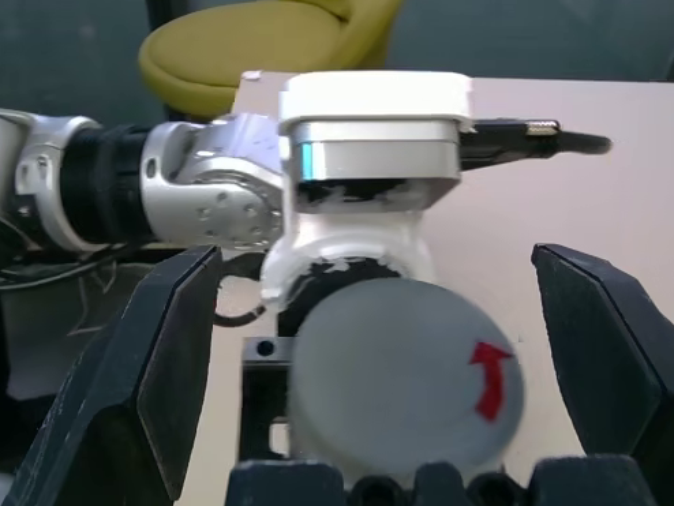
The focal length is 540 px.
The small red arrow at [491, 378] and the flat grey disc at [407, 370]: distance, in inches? It comes to 0.7 inches.
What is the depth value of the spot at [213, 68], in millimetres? I'd say 746 millimetres.
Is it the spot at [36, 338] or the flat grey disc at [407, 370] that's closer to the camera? The flat grey disc at [407, 370].
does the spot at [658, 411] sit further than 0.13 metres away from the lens no
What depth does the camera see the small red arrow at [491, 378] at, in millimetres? 117 millimetres.
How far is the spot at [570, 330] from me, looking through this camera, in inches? Approximately 4.2 inches.
